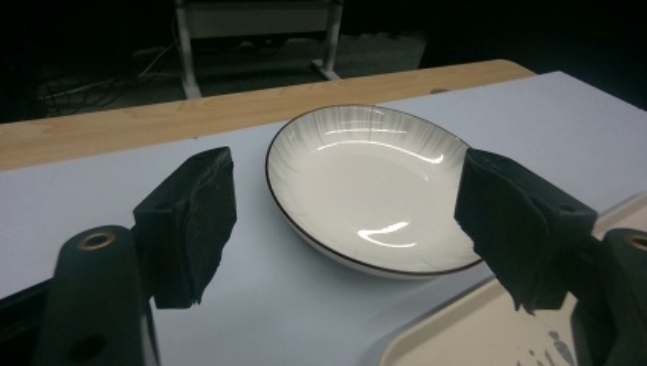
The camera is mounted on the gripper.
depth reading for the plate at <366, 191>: 0.279 m
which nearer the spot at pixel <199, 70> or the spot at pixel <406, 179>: The spot at pixel <406, 179>
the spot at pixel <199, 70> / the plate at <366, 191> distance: 1.731 m
